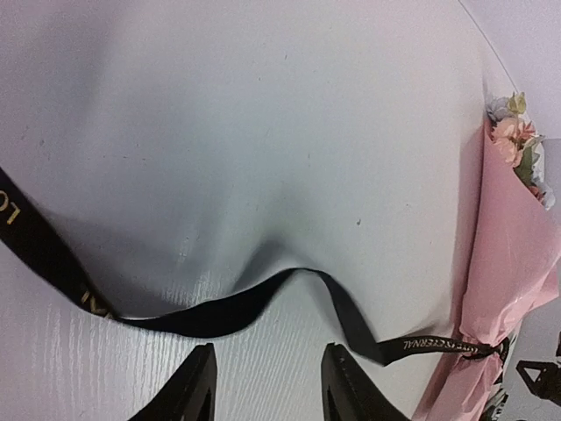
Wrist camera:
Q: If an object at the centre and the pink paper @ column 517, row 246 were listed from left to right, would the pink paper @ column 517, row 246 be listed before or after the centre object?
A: after
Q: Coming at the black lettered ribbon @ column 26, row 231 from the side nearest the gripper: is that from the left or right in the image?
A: right
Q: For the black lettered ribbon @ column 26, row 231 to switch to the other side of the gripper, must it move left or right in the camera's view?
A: right
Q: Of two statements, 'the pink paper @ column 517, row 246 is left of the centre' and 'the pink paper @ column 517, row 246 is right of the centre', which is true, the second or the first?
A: the second
